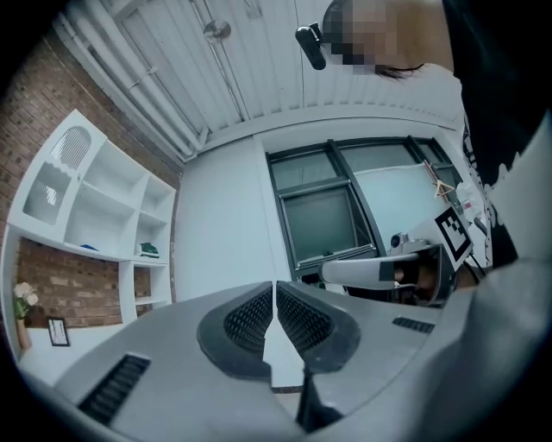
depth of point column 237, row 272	0.99 m
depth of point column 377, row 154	1.51 m
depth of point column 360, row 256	1.13 m
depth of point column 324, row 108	1.36 m
